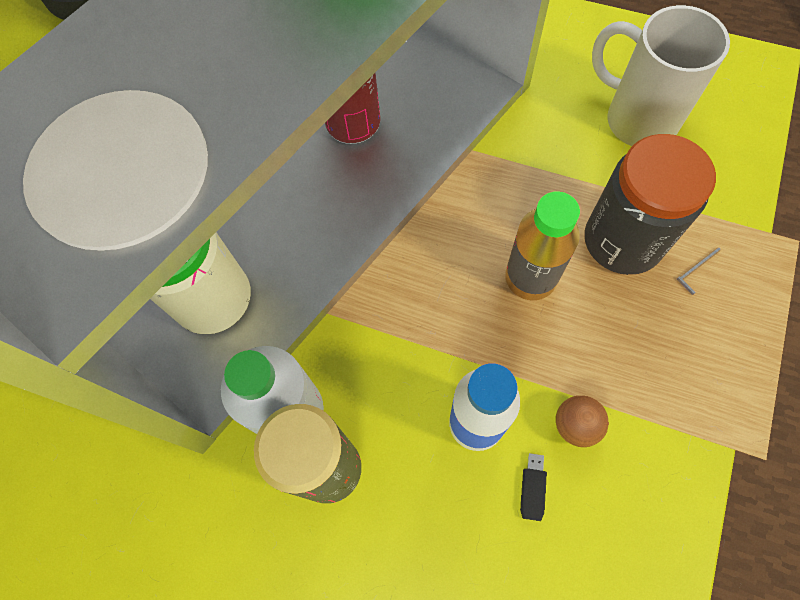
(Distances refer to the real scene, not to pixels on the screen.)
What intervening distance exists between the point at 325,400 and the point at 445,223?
0.636ft

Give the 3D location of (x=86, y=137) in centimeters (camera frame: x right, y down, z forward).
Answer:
(-16.8, -8.7, 32.8)

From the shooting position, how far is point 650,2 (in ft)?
5.855

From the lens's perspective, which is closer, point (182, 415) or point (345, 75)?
point (345, 75)

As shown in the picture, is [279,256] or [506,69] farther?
[506,69]

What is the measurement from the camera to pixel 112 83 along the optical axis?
34.5cm

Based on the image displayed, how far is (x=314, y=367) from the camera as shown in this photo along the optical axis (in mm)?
522

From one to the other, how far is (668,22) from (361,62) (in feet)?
1.074

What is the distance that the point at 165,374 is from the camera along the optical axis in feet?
1.669

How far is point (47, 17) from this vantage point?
2.221 ft

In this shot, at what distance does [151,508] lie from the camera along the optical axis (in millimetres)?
486

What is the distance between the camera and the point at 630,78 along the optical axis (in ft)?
1.755

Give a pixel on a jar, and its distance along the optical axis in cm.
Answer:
(649, 203), 43.7 cm

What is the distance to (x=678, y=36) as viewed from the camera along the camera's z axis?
53.8 cm

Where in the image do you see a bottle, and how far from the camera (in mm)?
(264, 385), 389 mm

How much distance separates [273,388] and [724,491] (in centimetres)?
35.2

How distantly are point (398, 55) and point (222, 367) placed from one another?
1.159 ft

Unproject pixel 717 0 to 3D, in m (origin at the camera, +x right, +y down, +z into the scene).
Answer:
(0.920, -0.868, 1.777)

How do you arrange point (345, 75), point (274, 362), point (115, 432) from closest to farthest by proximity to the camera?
point (345, 75)
point (274, 362)
point (115, 432)
